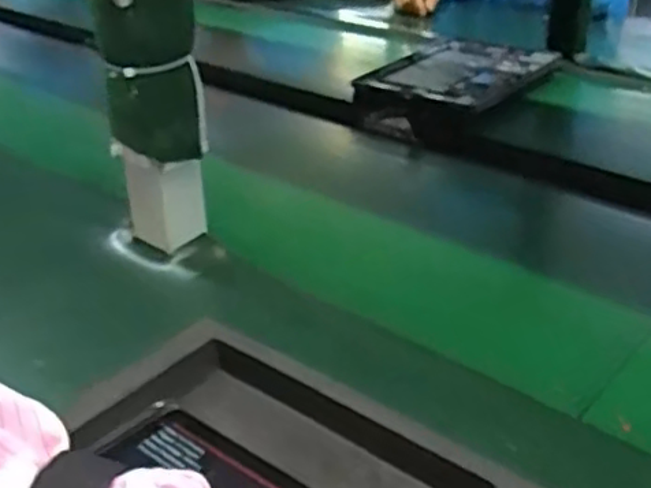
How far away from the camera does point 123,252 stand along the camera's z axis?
605 millimetres

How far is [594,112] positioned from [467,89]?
0.615ft

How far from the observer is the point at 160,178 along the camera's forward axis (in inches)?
21.50

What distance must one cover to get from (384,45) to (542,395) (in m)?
0.955

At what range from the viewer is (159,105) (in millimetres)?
519

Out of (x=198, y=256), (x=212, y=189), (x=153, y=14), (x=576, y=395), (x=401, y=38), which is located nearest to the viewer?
(x=576, y=395)

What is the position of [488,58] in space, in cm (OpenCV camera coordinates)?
(21.5, -24.4, 100.8)

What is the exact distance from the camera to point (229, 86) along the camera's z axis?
1011mm

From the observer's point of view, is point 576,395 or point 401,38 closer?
point 576,395

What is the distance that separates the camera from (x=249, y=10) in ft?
4.418

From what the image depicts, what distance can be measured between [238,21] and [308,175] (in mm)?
587

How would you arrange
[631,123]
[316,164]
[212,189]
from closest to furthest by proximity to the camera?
1. [212,189]
2. [316,164]
3. [631,123]

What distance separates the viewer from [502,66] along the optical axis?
38.22 inches

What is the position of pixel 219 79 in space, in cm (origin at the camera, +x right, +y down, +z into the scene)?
(-14.1, -21.9, 102.9)

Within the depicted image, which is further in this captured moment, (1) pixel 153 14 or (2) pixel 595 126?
(2) pixel 595 126

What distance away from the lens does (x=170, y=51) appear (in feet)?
1.695

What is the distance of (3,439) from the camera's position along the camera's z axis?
240 millimetres

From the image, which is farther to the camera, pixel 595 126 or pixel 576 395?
pixel 595 126

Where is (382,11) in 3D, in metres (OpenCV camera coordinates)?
(0.104, -0.427, 1.413)

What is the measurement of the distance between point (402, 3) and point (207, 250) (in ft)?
2.902

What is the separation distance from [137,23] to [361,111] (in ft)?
1.389

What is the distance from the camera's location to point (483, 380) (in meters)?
0.464

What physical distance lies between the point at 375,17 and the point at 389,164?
677 millimetres
